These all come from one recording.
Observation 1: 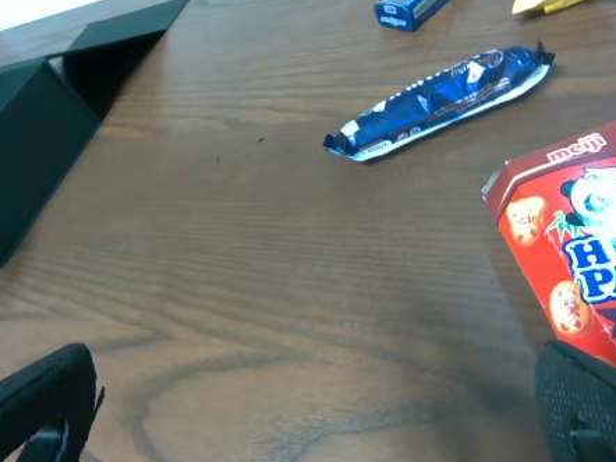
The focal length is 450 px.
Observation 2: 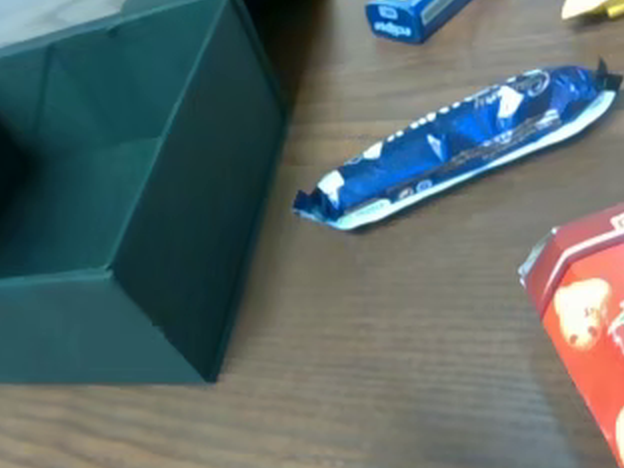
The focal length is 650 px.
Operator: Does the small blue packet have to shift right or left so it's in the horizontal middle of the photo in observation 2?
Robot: left
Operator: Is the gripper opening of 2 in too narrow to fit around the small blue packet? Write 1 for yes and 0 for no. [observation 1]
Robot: 0
